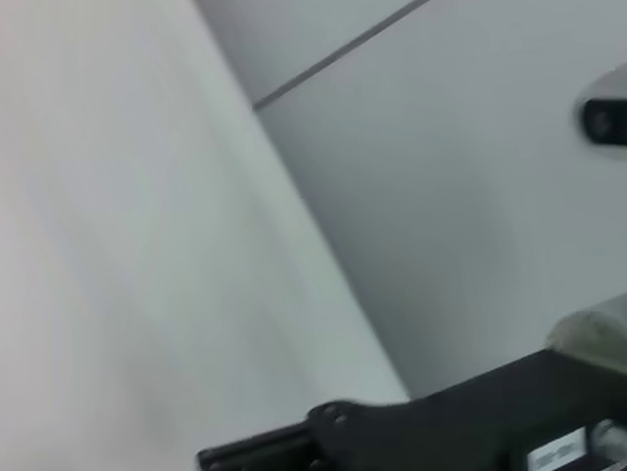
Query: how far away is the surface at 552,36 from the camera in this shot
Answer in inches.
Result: 24.4 in
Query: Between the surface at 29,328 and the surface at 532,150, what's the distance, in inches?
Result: 14.1 in
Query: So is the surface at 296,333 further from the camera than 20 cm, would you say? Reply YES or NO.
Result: YES
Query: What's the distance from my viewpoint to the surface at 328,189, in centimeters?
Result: 69.3 cm
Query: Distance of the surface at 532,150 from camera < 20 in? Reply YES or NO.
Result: NO
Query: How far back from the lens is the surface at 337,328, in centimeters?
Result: 60.7 cm
